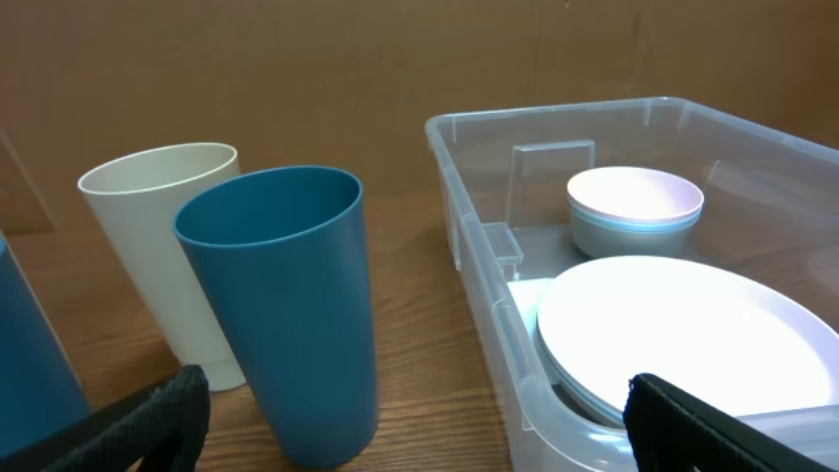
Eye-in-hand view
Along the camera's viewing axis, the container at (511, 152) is 45.7 cm out.
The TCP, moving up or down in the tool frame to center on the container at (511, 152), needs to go 4.7 cm down.
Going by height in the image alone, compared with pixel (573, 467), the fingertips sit higher.
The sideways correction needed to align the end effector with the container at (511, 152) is 9.7 cm to the right.
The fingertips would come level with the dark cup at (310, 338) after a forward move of 8.8 cm.
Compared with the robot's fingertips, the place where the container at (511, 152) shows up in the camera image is higher.
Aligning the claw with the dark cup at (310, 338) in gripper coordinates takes 5.2 cm to the left and 5.9 cm down.
